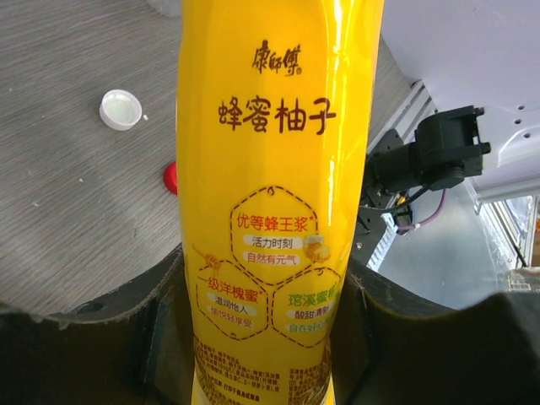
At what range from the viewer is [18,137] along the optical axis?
23.2 centimetres

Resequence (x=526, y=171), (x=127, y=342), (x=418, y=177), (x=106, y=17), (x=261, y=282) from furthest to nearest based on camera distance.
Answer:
1. (x=526, y=171)
2. (x=418, y=177)
3. (x=106, y=17)
4. (x=261, y=282)
5. (x=127, y=342)

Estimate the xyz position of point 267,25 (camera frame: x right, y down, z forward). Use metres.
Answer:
(-0.001, -0.041, 0.075)

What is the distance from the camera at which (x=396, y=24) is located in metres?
0.64

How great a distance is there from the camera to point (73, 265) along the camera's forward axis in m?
0.24

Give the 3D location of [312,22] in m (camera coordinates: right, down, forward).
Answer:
(0.009, -0.041, 0.074)

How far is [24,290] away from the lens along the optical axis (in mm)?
216

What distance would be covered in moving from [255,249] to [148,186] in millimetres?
220

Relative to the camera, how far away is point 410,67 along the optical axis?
0.68m

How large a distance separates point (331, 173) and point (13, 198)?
23.6 centimetres

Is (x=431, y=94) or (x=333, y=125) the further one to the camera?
(x=431, y=94)

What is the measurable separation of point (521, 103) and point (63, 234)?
30.02 inches

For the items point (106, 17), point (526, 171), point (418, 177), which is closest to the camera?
point (106, 17)

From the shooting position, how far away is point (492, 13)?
1.824 ft

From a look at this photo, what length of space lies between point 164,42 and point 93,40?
0.07m

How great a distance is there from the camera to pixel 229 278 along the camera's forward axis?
9.3 centimetres

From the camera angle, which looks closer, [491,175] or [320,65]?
[320,65]

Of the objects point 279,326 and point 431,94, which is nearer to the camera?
point 279,326

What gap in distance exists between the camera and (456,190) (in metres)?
0.67

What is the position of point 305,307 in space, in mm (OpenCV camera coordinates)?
(10, 29, 94)

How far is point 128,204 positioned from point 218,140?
213 mm

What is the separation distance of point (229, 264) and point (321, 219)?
0.03 meters

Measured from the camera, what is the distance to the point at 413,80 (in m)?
0.69
